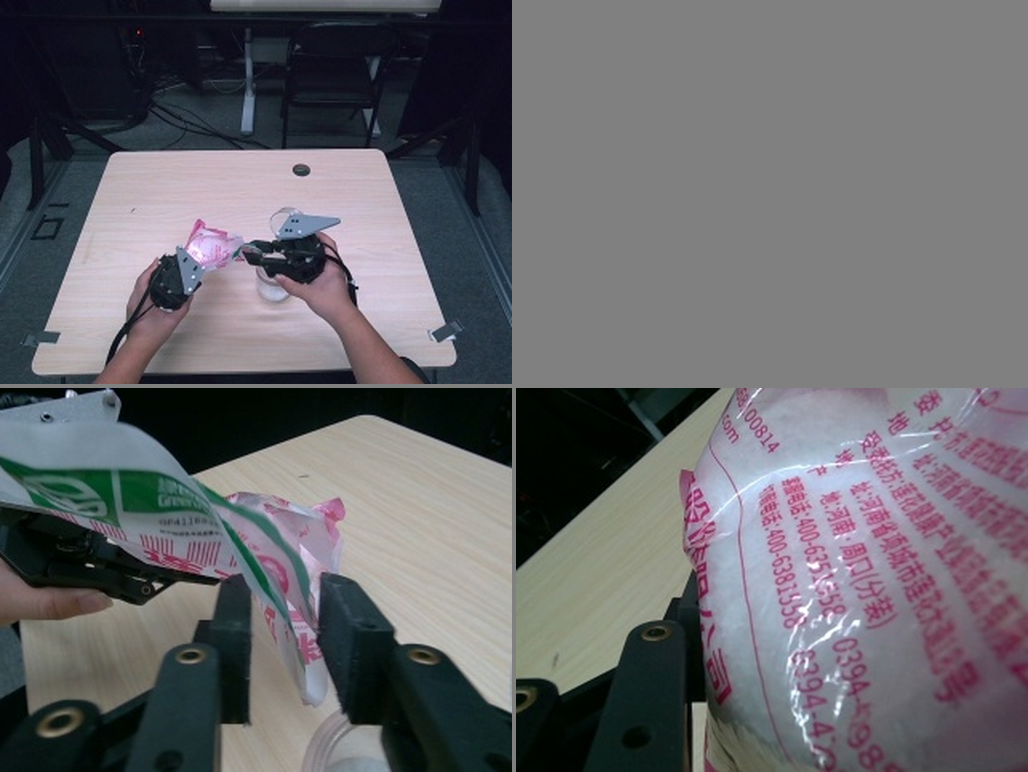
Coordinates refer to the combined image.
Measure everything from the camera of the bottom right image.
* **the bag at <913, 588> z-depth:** 6.5 cm
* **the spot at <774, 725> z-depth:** 6.4 cm
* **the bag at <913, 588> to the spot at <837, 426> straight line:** 5.3 cm
